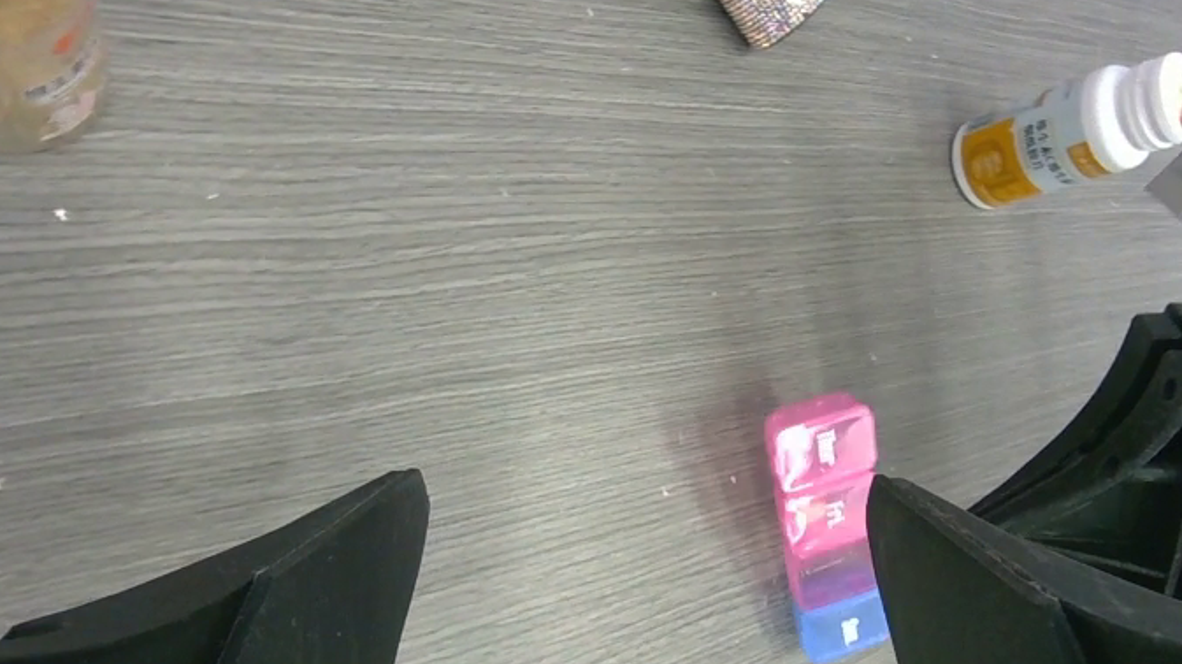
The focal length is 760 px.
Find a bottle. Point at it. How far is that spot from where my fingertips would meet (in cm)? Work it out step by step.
Where the fingertips would meet: at (642, 490), depth ≈ 14.9 cm
Bottle: at (1079, 136), depth ≈ 35.7 cm
Ahead = object depth − fingertip depth = 35.7 − 14.9 = 20.8 cm
Right of the fingertips ≈ 20.3 cm
Down from the fingertips ≈ -14.2 cm
Total distance = √(ahead² + right² + down²) = √(20.8² + 20.3² + (-14.2)²) = 32.3 cm
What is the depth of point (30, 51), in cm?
15.7
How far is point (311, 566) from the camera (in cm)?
10.0
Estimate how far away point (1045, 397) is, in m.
0.452
